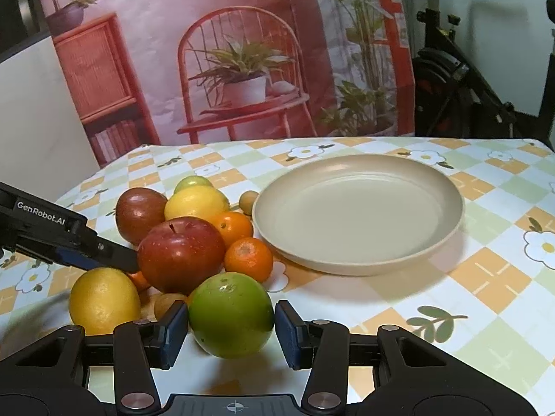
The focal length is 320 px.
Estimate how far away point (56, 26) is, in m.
0.691
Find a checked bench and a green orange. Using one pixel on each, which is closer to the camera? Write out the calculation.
Checked bench: pixel (500, 277), depth ≈ 17.3 cm
Green orange: pixel (231, 313), depth ≈ 13.1 cm
Depths: 13.1 < 17.3
Closer: green orange
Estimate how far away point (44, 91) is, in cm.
102.3
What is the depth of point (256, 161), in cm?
47.5
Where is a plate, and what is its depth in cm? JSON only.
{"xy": [358, 213], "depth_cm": 28.5}
